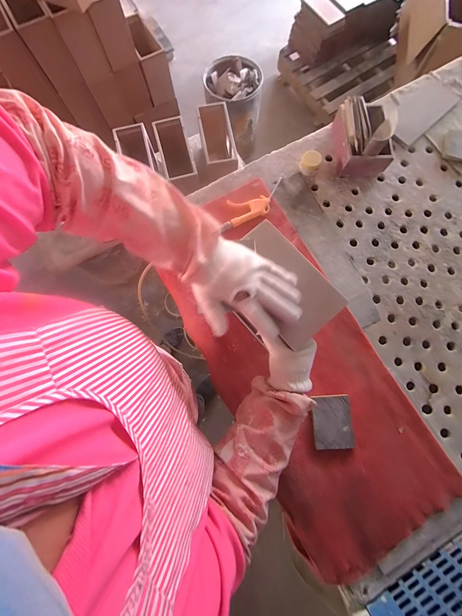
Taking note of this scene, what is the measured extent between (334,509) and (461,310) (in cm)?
62.7

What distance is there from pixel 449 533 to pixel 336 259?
2.328ft

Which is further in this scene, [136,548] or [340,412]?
[340,412]

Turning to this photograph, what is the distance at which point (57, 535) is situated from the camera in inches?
5.57

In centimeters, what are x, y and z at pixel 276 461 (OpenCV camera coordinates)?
(6.7, 22.7, 34.3)

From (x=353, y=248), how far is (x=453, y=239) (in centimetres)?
30.1

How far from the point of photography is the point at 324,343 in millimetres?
623

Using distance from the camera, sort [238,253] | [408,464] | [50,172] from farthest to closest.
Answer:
[408,464], [238,253], [50,172]

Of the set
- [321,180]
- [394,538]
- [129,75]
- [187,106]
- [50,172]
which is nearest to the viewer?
[50,172]

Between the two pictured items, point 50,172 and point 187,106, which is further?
point 187,106

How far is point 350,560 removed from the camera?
1.699ft

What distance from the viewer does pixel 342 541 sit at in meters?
0.515

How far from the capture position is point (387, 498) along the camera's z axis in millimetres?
531

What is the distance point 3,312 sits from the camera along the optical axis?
0.155m

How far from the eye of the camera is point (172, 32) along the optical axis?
1760 mm

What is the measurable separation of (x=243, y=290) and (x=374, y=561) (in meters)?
0.699

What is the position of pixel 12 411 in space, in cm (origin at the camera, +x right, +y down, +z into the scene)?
(-13.7, 6.5, 14.6)

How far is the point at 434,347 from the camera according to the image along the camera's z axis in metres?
0.637

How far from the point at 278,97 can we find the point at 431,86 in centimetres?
118.1

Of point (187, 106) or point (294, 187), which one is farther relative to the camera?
point (187, 106)

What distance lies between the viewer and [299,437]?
0.588m

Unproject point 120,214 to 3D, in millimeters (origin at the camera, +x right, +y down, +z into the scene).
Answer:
(-126, -106, 263)

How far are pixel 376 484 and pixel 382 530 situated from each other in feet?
0.285
